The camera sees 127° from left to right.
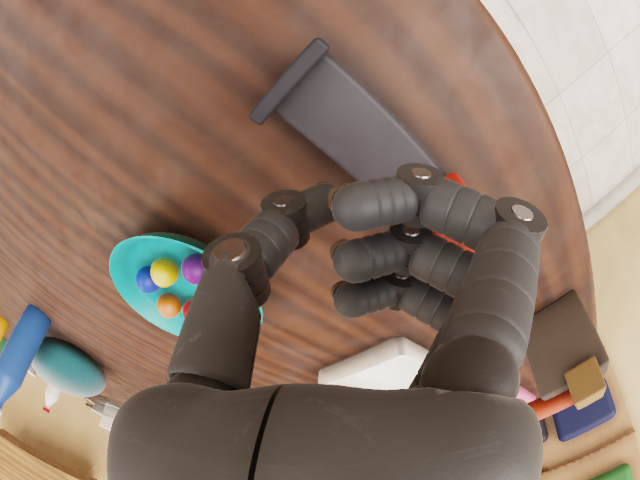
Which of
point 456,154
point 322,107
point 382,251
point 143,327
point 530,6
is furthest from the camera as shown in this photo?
point 530,6

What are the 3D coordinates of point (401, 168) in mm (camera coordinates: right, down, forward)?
(26, -23, 89)

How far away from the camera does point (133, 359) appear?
0.43 metres

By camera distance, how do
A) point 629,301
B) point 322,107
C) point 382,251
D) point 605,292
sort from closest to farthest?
1. point 382,251
2. point 322,107
3. point 629,301
4. point 605,292

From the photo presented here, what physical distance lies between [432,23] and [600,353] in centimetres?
33.9

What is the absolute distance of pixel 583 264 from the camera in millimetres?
224

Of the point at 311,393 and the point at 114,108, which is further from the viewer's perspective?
the point at 114,108

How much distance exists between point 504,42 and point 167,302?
1.084 ft

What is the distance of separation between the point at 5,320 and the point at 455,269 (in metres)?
1.11

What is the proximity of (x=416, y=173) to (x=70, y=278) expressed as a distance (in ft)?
1.35

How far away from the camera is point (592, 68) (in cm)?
66.0

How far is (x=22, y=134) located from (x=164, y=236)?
0.19 m

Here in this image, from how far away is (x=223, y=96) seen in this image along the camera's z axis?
147 millimetres

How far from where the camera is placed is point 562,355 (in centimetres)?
22.2

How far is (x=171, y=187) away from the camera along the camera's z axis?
18.9cm

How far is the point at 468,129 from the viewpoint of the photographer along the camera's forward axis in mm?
152

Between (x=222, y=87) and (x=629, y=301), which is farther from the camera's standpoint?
(x=629, y=301)

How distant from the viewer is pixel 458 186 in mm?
79

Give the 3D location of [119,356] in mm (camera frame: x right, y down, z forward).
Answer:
(-385, 224, 431)

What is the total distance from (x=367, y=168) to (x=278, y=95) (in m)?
0.06

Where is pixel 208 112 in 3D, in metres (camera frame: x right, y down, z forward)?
(-0.067, -0.076, 0.153)

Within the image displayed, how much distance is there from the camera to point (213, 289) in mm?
80
